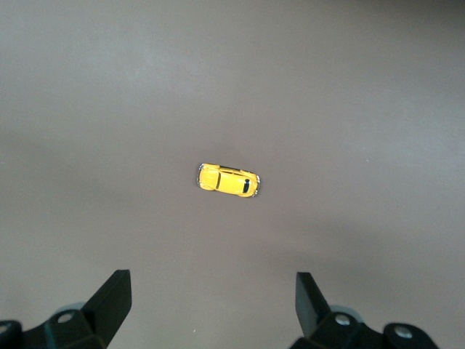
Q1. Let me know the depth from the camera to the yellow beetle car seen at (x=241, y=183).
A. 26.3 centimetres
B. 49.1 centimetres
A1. B. 49.1 centimetres

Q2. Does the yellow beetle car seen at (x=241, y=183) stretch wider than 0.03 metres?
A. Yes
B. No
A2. A. Yes

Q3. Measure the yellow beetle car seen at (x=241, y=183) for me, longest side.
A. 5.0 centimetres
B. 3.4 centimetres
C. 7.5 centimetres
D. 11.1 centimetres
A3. D. 11.1 centimetres

